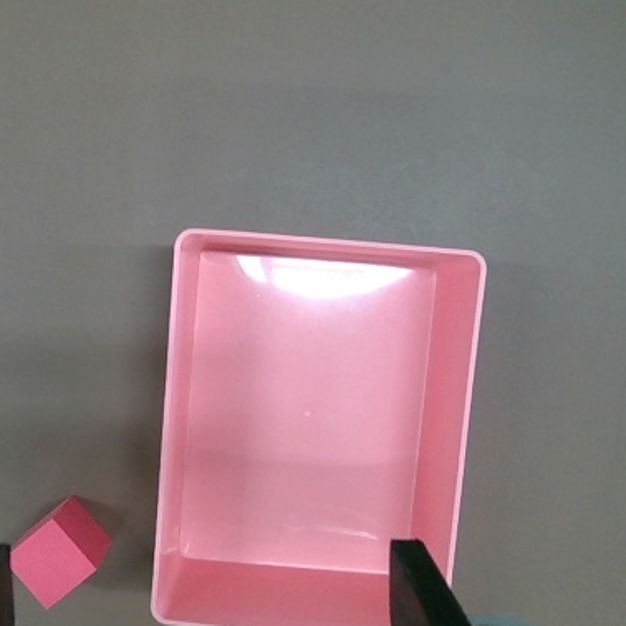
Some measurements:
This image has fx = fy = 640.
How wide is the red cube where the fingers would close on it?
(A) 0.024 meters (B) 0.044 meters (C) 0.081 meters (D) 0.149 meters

C

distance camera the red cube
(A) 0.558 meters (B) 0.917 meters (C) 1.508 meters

A

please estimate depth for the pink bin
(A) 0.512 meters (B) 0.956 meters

A

